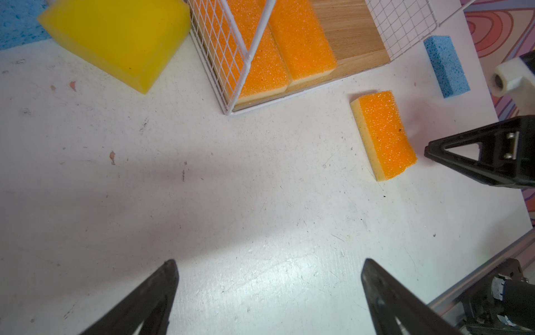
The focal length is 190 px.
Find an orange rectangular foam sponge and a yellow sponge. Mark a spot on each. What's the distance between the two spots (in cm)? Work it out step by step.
Orange rectangular foam sponge: at (389, 149), depth: about 26.3 cm
Yellow sponge: at (127, 36), depth: about 15.3 cm
Offset in the image plane: about 29.5 cm
Depth offset = 26.3 - 15.3 = 11.0 cm
Straight-line distance = sqrt(offset in the image plane^2 + depth offset^2) = sqrt(29.5^2 + 11.0^2) = 31.5 cm
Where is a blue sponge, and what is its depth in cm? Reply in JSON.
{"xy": [448, 71], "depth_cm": 37.8}
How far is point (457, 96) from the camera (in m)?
0.406
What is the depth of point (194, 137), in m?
0.185
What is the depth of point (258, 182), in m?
0.202
